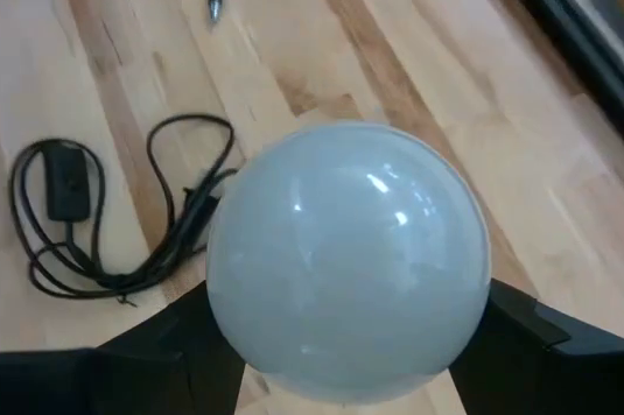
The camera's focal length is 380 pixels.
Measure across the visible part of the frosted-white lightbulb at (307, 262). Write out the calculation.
Actual size ≈ 6.0 cm
Edges: (207, 262), (490, 262)
Size in the image = 490 - 207 = 283 px
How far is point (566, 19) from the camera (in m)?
0.27
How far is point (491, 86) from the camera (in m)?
0.28
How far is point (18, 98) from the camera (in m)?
0.32
